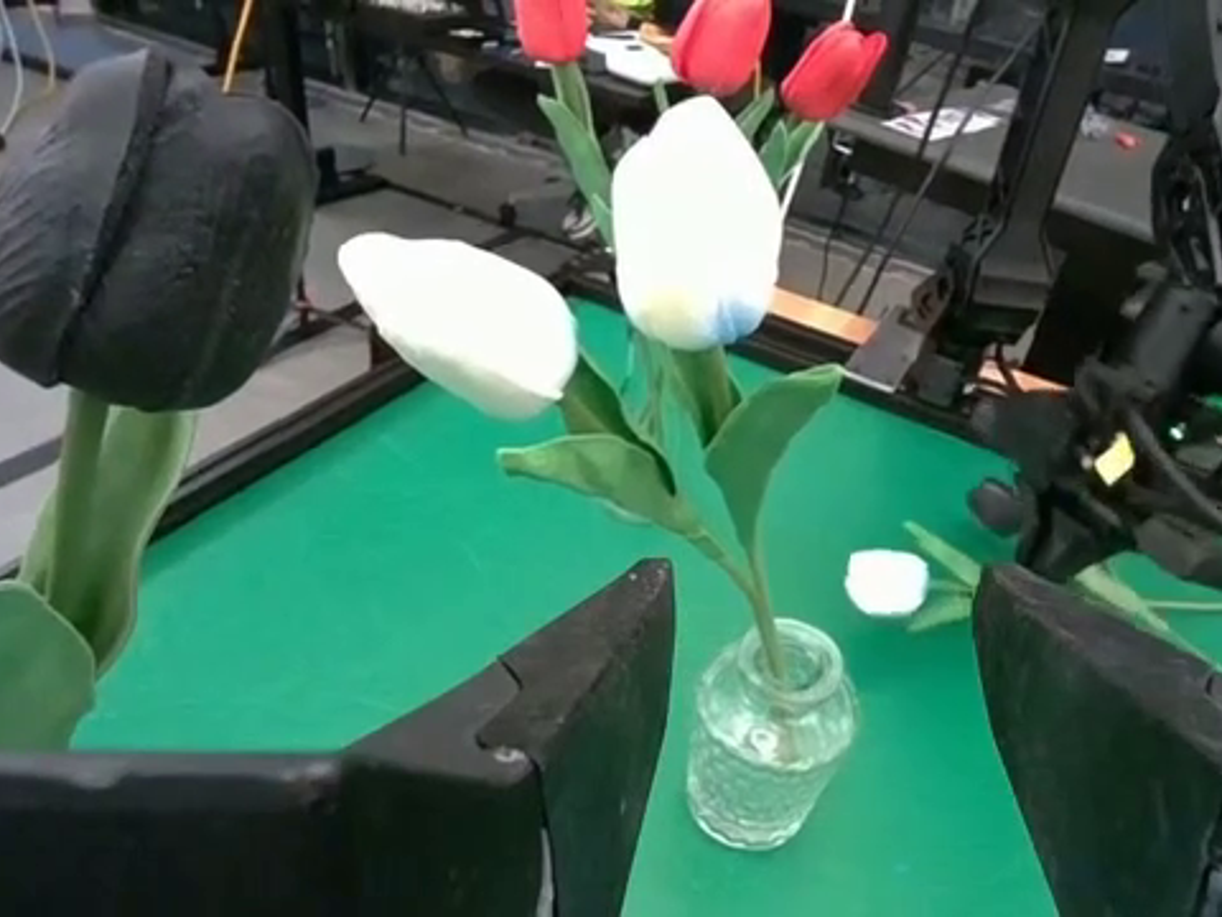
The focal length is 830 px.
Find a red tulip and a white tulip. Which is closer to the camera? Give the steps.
Red tulip: pixel (826, 80), depth ≈ 34.7 cm
White tulip: pixel (691, 194), depth ≈ 15.0 cm
Depths: 15.0 < 34.7
Closer to the camera: white tulip
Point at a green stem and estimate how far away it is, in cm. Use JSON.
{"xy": [85, 408], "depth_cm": 11.2}
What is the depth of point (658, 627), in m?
0.095
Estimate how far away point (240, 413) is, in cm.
187.1
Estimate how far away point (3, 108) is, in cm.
294.6
